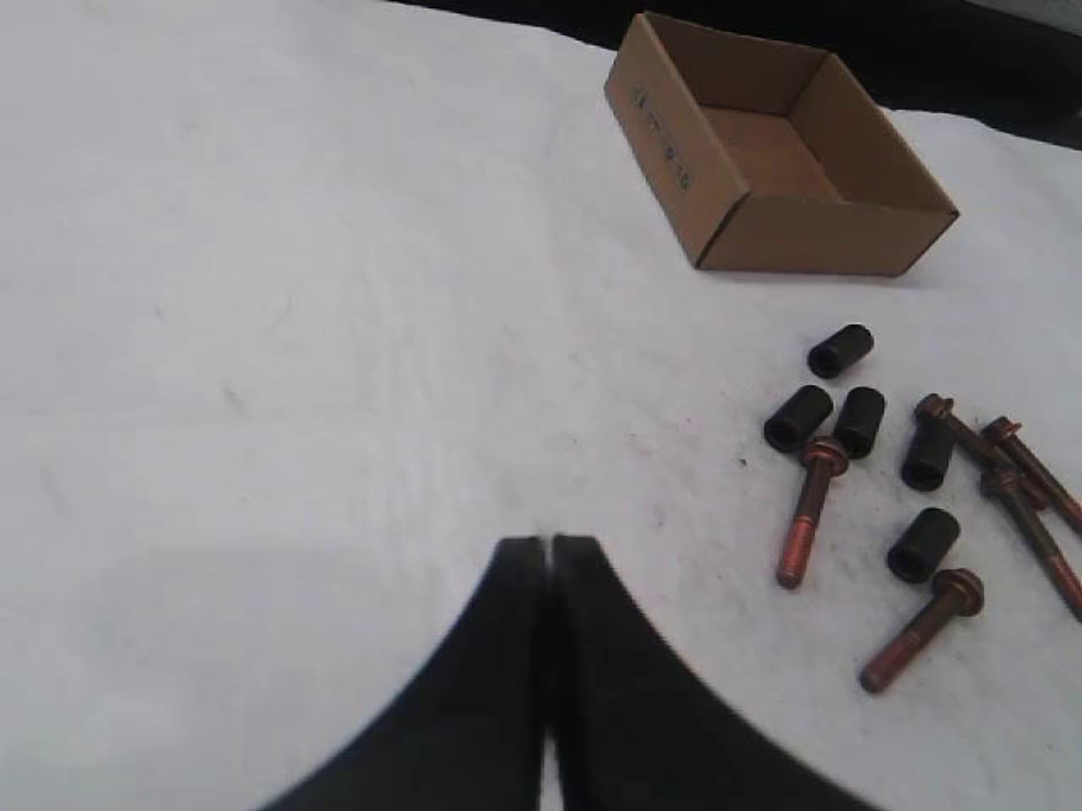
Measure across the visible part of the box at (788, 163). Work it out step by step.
Physical size ≈ 18.4 cm
Edge pixels: (622, 128), (948, 198)
Apparent size = √((948 − 622)² + (198 − 128)²) = 333 px
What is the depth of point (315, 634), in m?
0.244
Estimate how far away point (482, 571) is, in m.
0.274
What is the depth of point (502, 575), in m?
0.103
